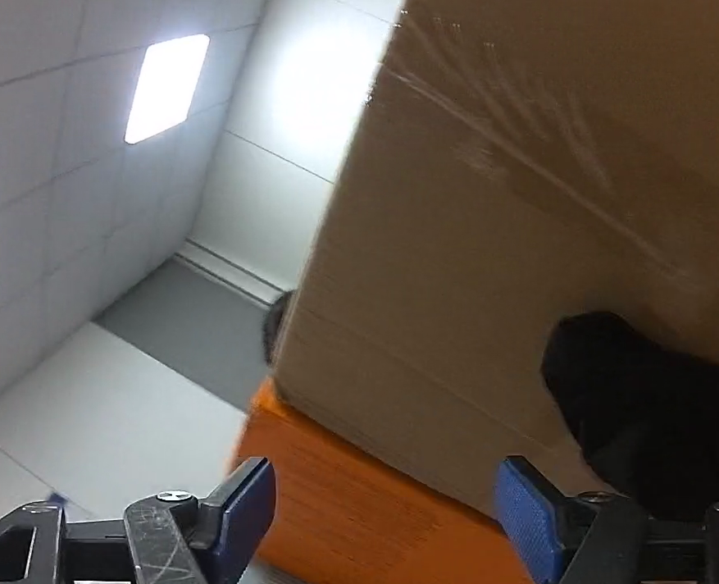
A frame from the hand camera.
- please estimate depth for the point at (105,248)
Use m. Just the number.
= 3.58
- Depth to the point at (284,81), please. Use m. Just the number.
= 3.96
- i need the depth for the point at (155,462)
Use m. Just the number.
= 3.24
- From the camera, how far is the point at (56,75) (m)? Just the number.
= 2.44
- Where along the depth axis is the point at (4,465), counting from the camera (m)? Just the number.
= 2.82
